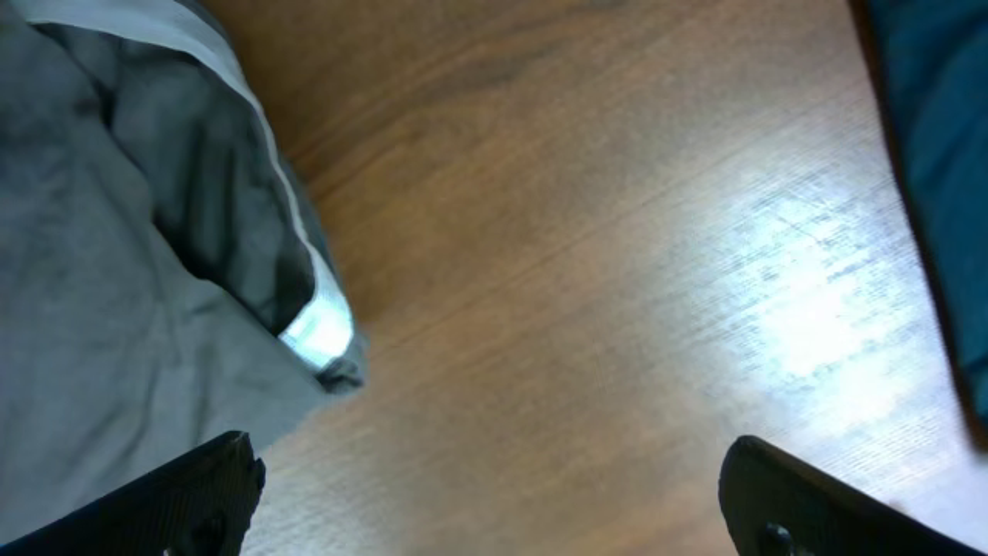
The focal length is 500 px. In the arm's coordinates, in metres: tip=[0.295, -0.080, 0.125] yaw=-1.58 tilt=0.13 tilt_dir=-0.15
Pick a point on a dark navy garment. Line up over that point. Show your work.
Dark navy garment: pixel (931, 31)
Where the gripper would land: (485, 264)
Offset right in the picture ≈ 0.173 m
Offset up in the picture ≈ 0.096 m
Picture right, in the arm's axes = (cos(yaw), sin(yaw)) = (cos(-1.58), sin(-1.58)) = (-0.009, -1.000)
Picture up, in the arm's axes = (-sin(yaw), cos(yaw)) = (1.000, -0.009)
Move = offset right × picture right + offset up × picture up = 0.173 × (-0.009, -1.000) + 0.096 × (1.000, -0.009) = (0.094, -0.174) m
Goal = tip + move = (0.295, -0.080) + (0.094, -0.174) = (0.389, -0.254) m
Distance to move = √(0.094² + (-0.174)²) = 0.198 m
Lined up already (within 0.02 m)? 0.198 ≥ 0.02, so no
